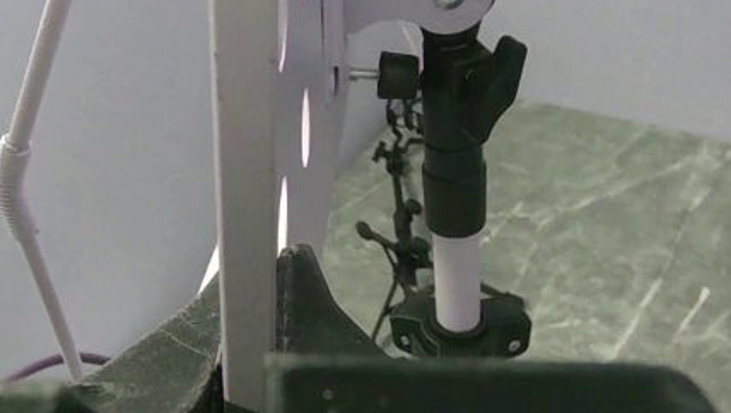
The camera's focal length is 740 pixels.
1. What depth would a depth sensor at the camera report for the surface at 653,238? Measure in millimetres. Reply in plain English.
It's 712 mm away.
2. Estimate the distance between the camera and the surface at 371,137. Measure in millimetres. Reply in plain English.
I'd say 1062 mm.
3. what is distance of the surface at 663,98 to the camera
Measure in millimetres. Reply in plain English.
It's roughly 775 mm from the lens.
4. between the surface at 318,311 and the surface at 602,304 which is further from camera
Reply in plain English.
The surface at 602,304, by depth.
